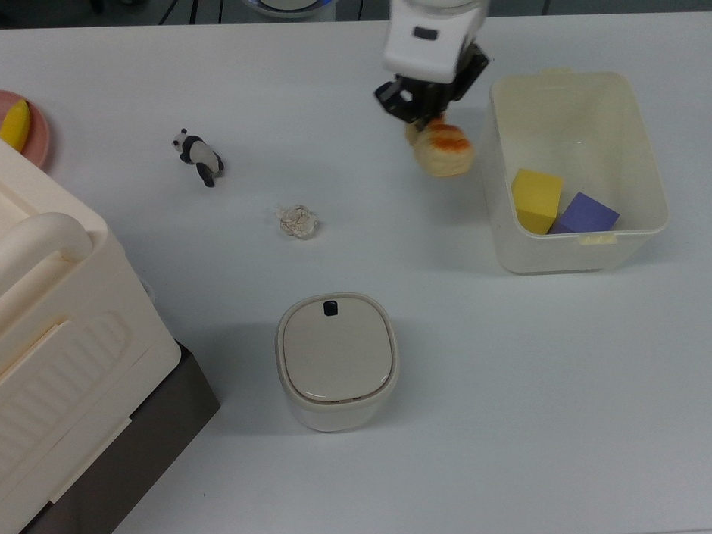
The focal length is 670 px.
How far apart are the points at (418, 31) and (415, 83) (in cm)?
11.5
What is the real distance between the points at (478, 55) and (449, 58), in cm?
16.2
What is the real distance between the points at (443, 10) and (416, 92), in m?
0.138
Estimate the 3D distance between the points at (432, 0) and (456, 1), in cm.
2.0
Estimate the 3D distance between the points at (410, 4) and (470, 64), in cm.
16.2
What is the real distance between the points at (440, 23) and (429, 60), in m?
0.034
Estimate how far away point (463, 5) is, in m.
0.574
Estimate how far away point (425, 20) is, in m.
0.590
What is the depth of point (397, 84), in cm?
69.5
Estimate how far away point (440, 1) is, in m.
0.570
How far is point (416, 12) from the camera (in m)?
0.581
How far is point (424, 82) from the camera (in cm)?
69.4
